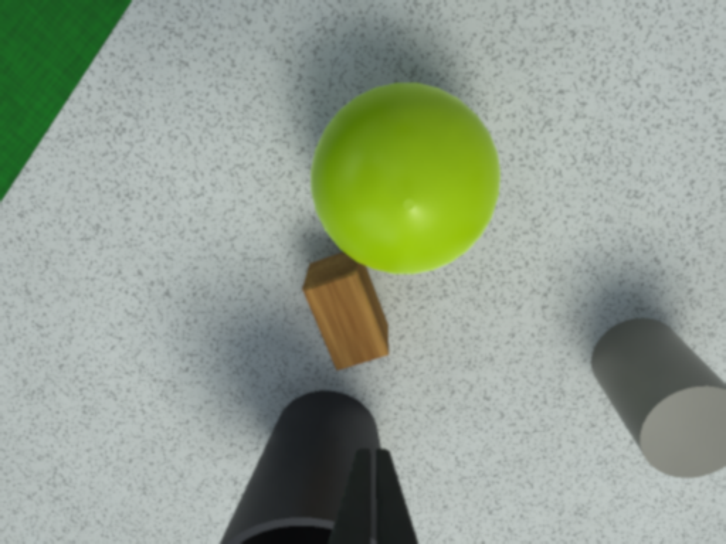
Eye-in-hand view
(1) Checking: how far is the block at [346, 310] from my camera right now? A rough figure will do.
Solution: 10 inches
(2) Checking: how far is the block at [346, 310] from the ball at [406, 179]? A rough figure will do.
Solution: 3 inches
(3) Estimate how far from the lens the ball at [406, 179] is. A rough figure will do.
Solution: 8 inches
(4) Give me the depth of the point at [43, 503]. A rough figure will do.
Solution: 13 inches
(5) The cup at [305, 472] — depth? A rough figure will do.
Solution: 9 inches
